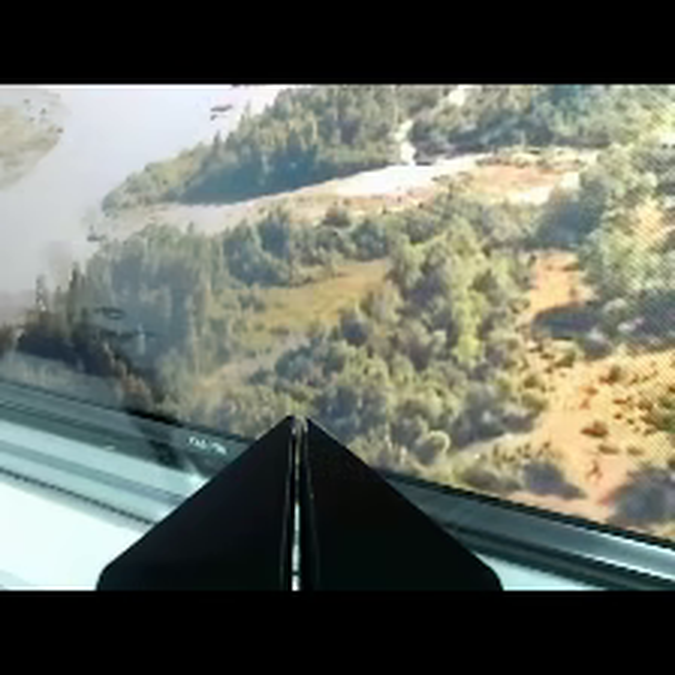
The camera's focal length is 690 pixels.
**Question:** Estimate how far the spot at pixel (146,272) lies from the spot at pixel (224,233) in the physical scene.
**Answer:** 6.4 centimetres

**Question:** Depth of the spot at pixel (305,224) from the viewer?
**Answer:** 36.2 centimetres

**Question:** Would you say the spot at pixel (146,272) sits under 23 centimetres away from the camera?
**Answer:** no

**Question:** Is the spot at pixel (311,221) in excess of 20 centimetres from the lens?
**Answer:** yes

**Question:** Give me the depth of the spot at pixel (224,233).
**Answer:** 39.2 centimetres

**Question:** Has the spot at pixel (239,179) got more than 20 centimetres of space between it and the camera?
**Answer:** yes

